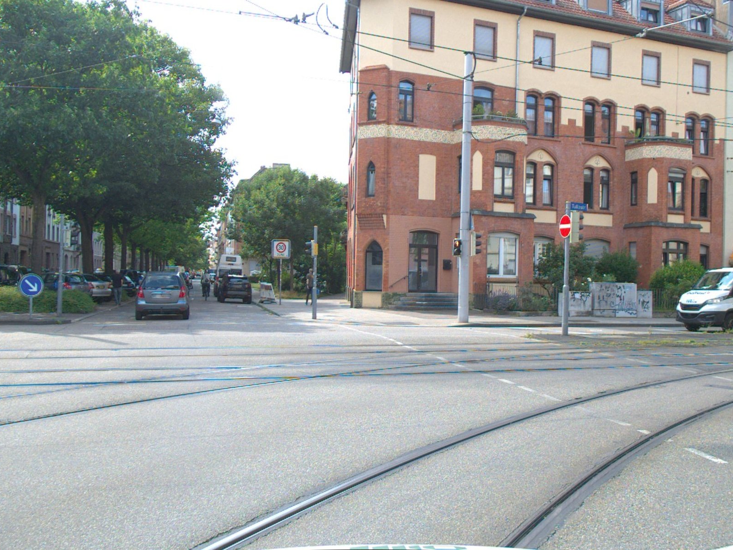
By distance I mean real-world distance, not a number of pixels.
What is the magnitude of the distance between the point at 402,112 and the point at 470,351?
2153cm

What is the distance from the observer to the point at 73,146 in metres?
28.2

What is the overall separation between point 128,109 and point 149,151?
4147 mm

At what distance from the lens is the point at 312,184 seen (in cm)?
5486

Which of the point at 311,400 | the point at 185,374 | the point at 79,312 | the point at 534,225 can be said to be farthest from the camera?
the point at 534,225

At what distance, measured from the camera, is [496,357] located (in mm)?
14644

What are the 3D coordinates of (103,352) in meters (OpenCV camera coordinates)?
(-5.00, 1.40, 14.10)

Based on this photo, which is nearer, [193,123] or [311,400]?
[311,400]

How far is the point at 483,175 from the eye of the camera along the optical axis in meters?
34.3

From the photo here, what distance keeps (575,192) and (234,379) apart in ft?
102

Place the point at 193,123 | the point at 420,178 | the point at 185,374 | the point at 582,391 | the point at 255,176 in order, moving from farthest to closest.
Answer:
the point at 255,176 → the point at 193,123 → the point at 420,178 → the point at 185,374 → the point at 582,391

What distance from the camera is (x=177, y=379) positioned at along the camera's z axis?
10.6m

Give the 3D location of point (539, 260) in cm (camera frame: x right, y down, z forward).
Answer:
(862, -68, 3674)

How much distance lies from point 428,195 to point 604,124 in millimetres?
13033

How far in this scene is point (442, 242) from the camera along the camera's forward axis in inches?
1403

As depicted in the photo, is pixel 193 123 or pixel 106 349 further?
pixel 193 123

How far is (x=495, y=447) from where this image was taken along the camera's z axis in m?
6.54

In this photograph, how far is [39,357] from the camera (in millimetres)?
13116

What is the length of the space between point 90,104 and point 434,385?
2078 cm

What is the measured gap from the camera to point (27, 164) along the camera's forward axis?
2883 centimetres

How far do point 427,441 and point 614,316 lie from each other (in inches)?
1049

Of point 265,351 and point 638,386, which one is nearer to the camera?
point 638,386

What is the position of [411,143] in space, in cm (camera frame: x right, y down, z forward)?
(212, -591, 3494)
